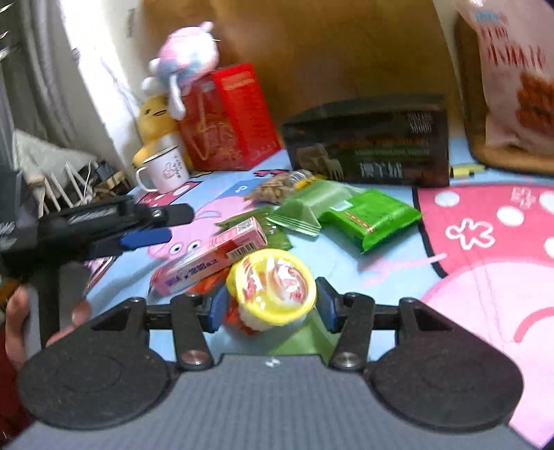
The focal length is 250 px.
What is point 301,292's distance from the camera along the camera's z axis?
0.112m

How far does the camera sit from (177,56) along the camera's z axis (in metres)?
0.381

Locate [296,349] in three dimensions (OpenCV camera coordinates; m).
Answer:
(0.014, 0.072, 0.130)

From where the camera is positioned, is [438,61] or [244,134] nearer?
[438,61]

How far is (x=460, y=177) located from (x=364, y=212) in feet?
0.426

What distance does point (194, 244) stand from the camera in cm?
27.7

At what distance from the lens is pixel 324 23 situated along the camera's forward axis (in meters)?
0.320

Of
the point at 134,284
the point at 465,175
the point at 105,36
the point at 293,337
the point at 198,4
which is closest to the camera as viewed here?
the point at 293,337

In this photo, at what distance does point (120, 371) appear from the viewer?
0.044 meters

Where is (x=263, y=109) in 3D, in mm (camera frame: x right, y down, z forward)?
(-12, -208, 451)

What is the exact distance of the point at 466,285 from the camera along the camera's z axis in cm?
11.5

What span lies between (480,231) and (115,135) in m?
0.905

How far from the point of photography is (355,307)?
84 millimetres

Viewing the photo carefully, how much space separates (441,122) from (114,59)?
36.87 inches

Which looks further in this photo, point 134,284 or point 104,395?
point 134,284

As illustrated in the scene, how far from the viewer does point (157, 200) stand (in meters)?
0.486

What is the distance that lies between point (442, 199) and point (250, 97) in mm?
362

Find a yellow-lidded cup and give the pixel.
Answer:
(274, 284)
